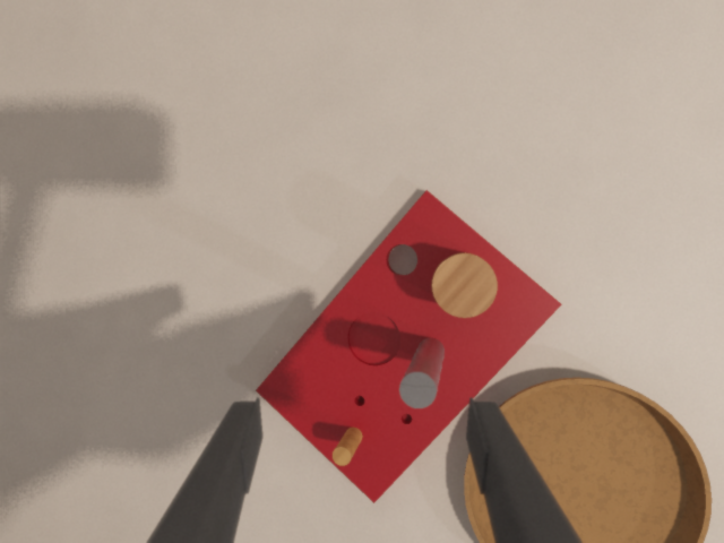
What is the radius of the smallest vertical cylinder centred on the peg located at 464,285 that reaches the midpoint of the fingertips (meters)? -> Around 0.034 m.
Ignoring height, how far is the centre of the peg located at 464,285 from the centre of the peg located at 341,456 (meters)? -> Around 0.087 m.
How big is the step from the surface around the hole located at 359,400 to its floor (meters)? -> Around 0.006 m.
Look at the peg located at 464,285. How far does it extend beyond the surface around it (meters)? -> Around 0.031 m.
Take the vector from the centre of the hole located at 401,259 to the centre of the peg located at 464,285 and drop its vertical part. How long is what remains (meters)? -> Around 0.029 m.
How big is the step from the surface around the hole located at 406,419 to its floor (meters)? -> Around 0.005 m.
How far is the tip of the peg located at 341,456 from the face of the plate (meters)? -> Around 0.025 m.
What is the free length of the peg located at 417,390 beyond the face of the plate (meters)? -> Around 0.067 m.
